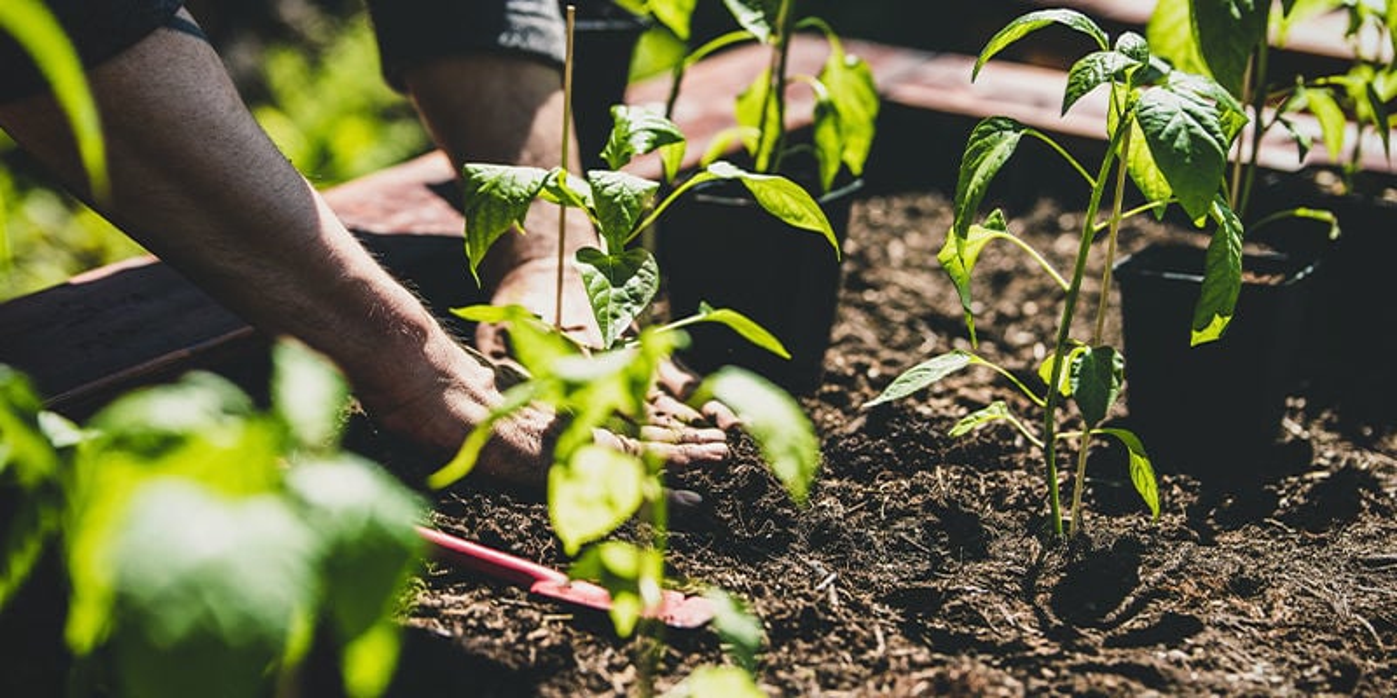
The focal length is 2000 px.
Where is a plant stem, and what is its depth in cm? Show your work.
Position in the image: (1067, 328)
Opposite edges: (1053, 531), (1123, 119)
Span in the image = sqrt((1123 - 1053)^2 + (531 - 119)^2) = 418 px
True span ≈ 26.8 cm
Distance from the camera = focal length * true span / span in the image = 2000 * 26.8 / 418 = 128.2 cm
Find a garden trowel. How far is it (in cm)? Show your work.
Position in the image: (557, 580)
Opposite edges: (418, 531), (711, 618)
Span in the image = sqrt((711 - 418)^2 + (618 - 531)^2) = 306 px
True span ≈ 19.2 cm
Distance from the camera = focal length * true span / span in the image = 2000 * 19.2 / 306 = 125.5 cm
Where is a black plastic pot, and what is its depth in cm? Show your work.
Position in the image: (1218, 374)
Opposite edges: (1204, 252), (1209, 477)
Span in the image = sqrt((1209 - 1204)^2 + (477 - 252)^2) = 225 px
True span ≈ 16.7 cm
Distance from the camera = focal length * true span / span in the image = 2000 * 16.7 / 225 = 148.4 cm
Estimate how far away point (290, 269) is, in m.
1.308
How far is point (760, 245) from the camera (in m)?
1.560
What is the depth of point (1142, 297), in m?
1.483
